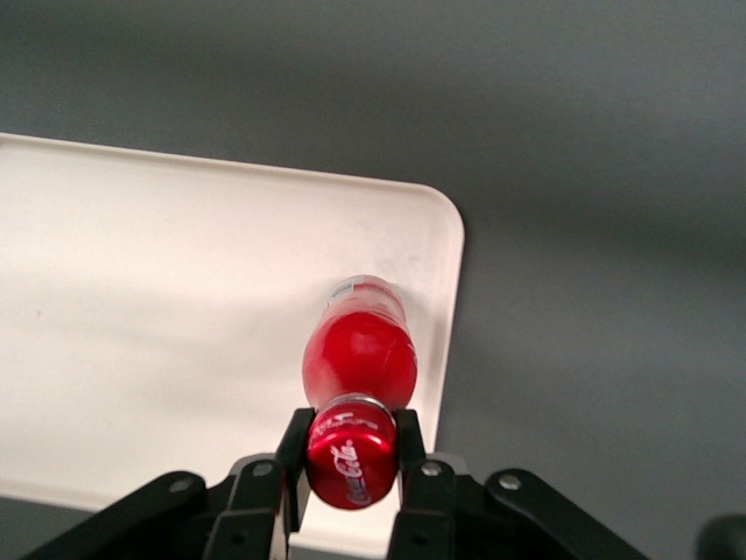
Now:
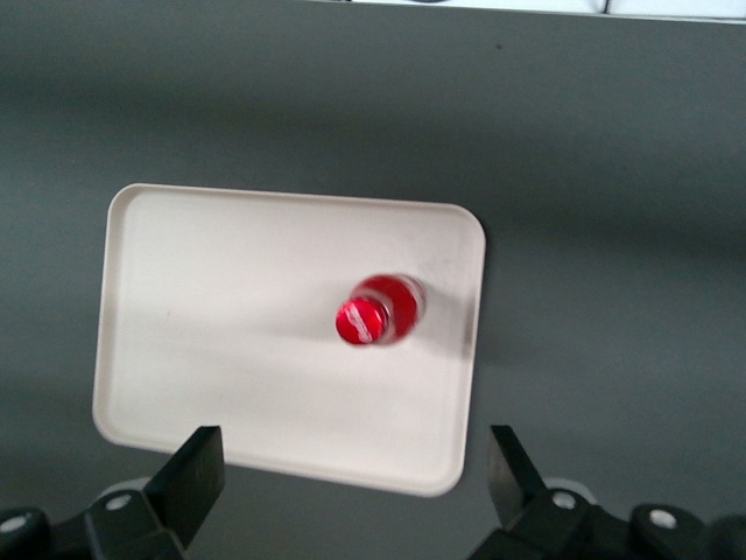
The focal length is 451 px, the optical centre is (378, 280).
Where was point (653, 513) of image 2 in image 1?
on the gripper
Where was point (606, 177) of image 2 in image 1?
[616, 162]
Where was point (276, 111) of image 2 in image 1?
[196, 47]
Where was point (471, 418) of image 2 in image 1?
hidden
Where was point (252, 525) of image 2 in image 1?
out of view
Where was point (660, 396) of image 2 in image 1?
[666, 435]
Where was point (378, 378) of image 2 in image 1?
hidden
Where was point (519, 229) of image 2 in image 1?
[506, 221]
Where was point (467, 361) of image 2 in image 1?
[434, 390]
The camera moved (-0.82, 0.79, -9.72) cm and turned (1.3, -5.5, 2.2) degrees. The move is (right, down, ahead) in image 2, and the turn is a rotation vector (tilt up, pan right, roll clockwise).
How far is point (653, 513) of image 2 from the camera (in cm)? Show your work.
Same point in image 1: it moves with the camera, so can't triangulate
Estimated depth: about 8.9 cm
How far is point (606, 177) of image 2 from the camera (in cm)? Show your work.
Same point in image 1: (616, 162)
Lens distortion: small
Without the rotation = (616, 162) rotated by (-1.3, 5.5, -2.2) degrees = (668, 156)
Shift in x = 668 - 606 = 62 px
Pixels from centre = 668 - 378 = 290 px
Depth = (focal length * move right - pixels from centre * move ahead) / shift = (451 * (-0.82) - 290 * (-9.72)) / 62 = (-369.82 - (-2818.8)) / 62 = 2448.98 / 62 = 39.5 cm
